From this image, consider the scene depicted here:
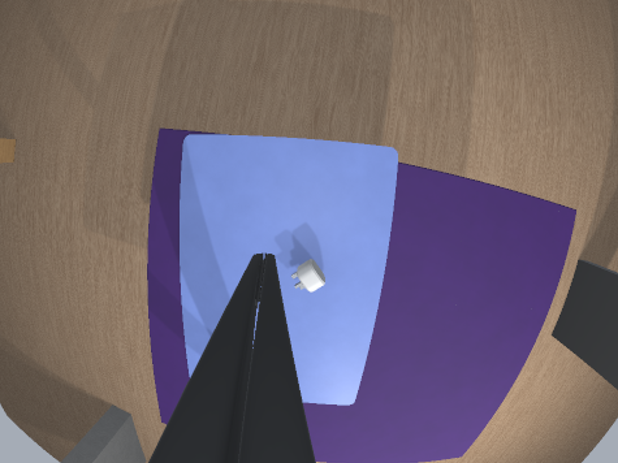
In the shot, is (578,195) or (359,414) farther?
(578,195)

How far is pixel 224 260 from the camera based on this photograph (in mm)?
448

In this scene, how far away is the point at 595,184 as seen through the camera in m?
0.952

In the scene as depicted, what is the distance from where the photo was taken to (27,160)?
3.468 feet

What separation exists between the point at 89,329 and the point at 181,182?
153.4cm

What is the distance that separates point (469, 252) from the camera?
1.416 feet

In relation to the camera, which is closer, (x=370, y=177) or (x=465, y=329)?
(x=370, y=177)

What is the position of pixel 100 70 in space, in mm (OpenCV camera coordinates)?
(-1038, -781, 948)

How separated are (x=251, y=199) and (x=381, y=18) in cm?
100.5

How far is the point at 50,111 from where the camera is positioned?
993mm

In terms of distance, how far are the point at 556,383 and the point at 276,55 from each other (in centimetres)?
258.0

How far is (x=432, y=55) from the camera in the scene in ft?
2.948

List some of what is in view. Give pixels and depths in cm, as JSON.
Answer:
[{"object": "plug", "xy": [309, 276], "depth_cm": 40.0}]

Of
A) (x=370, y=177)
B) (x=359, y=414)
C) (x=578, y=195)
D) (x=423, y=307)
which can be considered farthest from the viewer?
(x=578, y=195)

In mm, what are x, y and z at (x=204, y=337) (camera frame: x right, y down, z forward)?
(-194, 205, 482)

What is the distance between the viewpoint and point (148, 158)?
1.029m

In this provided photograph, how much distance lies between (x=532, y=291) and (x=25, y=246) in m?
2.454

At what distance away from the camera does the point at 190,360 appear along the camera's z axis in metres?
0.497
